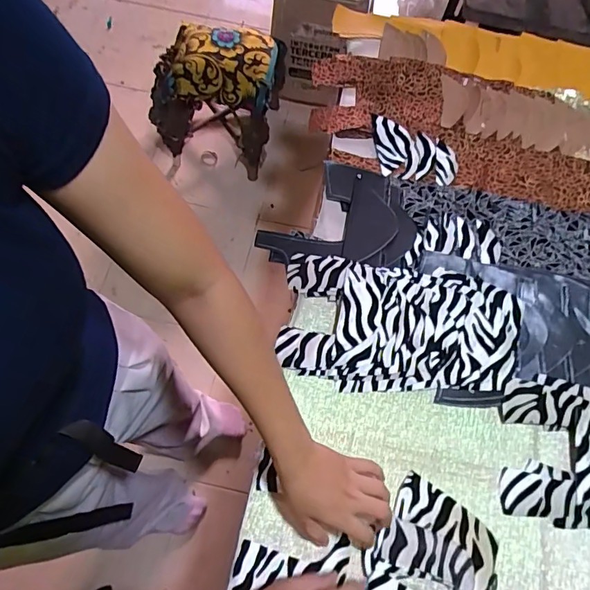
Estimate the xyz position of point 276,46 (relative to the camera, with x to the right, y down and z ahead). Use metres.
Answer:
(-0.053, -0.713, 1.303)

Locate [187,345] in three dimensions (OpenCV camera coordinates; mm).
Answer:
(-308, 144, 1297)

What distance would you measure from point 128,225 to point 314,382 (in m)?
0.347

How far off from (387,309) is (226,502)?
86.3 cm

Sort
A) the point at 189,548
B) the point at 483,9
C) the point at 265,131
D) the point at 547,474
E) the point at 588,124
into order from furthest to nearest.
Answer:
1. the point at 265,131
2. the point at 189,548
3. the point at 483,9
4. the point at 588,124
5. the point at 547,474

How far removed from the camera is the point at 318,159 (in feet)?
5.291

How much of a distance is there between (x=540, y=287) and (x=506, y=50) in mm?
445

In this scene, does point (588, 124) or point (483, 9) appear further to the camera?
point (483, 9)

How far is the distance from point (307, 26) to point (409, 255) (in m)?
1.142

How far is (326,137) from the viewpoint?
5.300ft

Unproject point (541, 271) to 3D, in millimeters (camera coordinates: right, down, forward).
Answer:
(334, -31, 613)

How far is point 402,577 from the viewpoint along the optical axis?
0.487m

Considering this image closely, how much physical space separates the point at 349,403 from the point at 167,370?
29.5 centimetres

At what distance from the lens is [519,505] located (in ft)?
1.727

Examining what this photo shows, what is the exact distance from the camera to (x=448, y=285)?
1.955ft

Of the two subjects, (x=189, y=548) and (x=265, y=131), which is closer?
(x=189, y=548)

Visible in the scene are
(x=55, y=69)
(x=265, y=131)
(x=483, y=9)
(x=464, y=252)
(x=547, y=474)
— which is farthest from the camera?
(x=265, y=131)

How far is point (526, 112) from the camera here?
71.5 centimetres

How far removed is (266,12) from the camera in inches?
79.23

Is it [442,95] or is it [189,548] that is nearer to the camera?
[442,95]

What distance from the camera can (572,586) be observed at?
502 mm

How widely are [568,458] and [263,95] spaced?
114.0cm

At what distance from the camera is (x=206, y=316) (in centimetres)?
37.5
